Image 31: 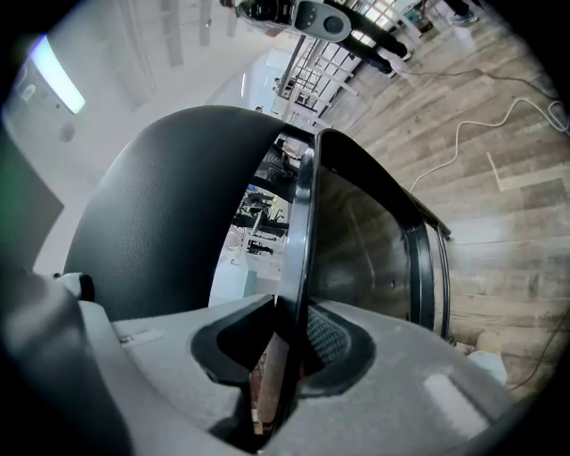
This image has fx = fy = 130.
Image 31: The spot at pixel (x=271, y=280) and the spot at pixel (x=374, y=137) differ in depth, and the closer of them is the spot at pixel (x=271, y=280).
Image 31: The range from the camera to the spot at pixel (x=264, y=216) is 34.2 inches.
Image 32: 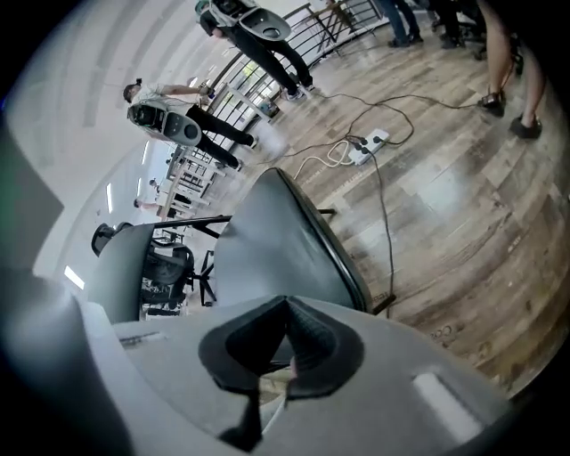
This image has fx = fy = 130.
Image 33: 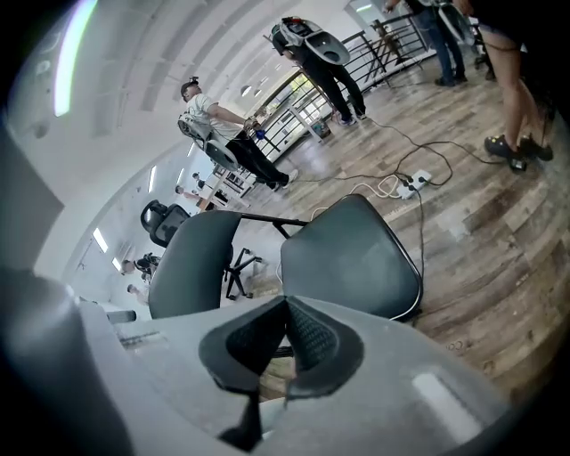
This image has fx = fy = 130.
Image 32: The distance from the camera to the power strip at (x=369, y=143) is 21.2 inches.
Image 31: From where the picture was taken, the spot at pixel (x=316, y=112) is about 90.0 inches away.
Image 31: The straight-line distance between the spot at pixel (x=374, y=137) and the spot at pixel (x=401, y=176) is 20.6 inches.
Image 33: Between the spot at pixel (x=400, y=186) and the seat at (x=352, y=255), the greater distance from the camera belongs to the spot at pixel (x=400, y=186).
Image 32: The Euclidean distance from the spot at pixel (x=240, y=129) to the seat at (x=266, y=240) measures 112.6 inches.
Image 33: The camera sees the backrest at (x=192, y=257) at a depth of 12.6 inches.
